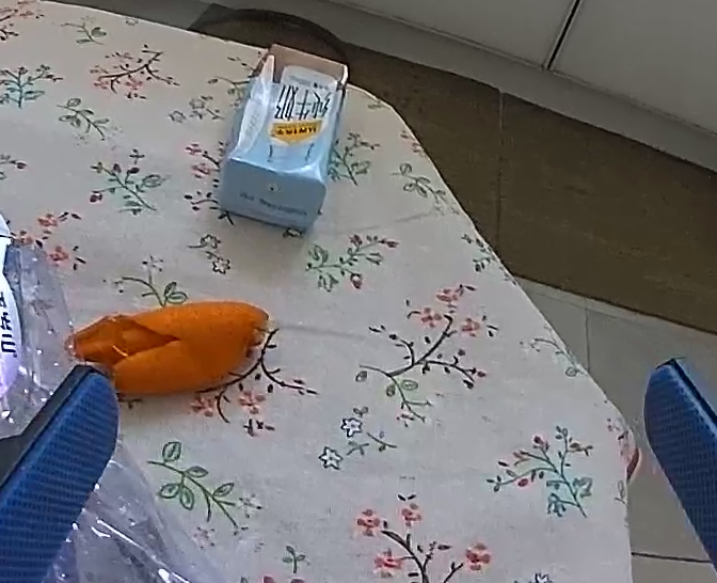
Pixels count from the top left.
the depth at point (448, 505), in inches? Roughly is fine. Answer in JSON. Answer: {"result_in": 10}
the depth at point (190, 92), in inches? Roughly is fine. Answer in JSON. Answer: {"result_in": 15}
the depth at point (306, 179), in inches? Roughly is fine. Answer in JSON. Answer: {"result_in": 12}
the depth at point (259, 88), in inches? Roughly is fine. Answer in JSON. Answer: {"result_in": 14}
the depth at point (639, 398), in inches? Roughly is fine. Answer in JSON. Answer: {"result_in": 26}
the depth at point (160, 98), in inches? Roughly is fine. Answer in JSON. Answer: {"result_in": 14}
